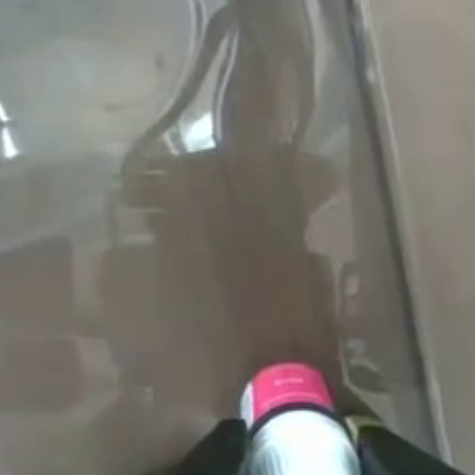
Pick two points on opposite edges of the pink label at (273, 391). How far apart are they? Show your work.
True span ≈ 1.4 cm
Endpoints: (244, 396), (324, 383)
Span in the image = √((324 - 244)² + (396 - 383)²) = 81 px
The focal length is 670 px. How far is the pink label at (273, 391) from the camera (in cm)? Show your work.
Depth = focal length × true span / span in the image = 670 × 1.4 / 81 = 11.6 cm
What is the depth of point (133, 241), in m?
0.138
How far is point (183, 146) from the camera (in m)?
0.134
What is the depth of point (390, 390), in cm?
14.8
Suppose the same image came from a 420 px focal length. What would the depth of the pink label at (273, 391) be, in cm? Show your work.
Depth = focal length × true span / span in the image = 420 × 1.4 / 81 = 7.3 cm
